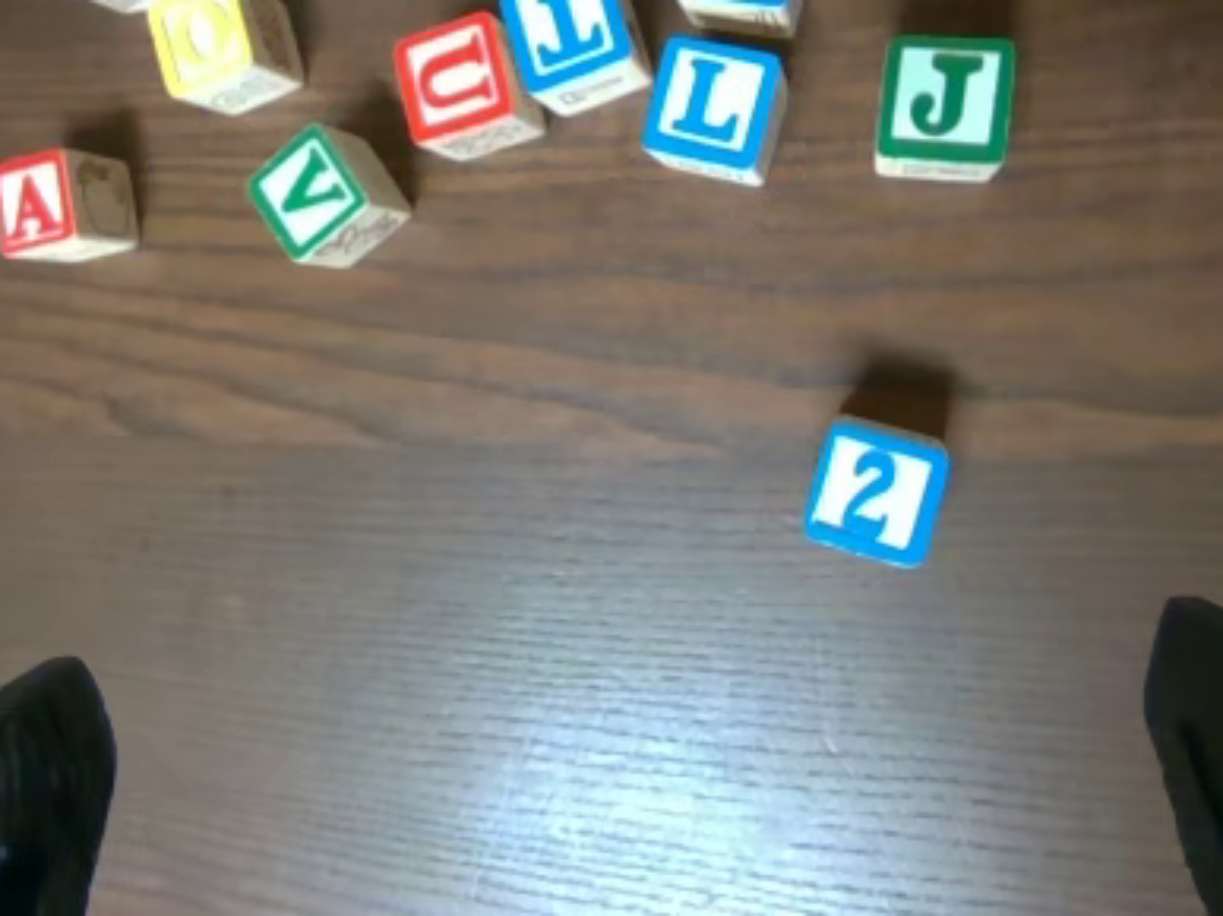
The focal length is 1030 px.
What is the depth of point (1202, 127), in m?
0.26
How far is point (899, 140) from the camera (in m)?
0.25
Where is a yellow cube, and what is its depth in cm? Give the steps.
Location: (219, 26)
Edge pixels: (163, 65), (289, 23)
Span in pixels = √((289 - 163)² + (65 - 23)²) = 133 px
Actual span ≈ 4.0 cm
Depth = focal length × actual span / span in pixels = 1030 × 4.0 / 133 = 31.0 cm
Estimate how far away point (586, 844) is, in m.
0.30
